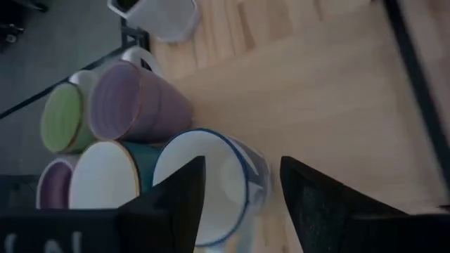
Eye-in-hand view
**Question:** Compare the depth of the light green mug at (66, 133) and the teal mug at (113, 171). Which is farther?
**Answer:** light green mug

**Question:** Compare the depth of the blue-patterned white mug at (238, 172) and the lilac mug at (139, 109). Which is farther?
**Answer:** lilac mug

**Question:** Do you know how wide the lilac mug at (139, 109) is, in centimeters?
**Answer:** 9

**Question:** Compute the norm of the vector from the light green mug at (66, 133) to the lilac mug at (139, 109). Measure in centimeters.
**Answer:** 11

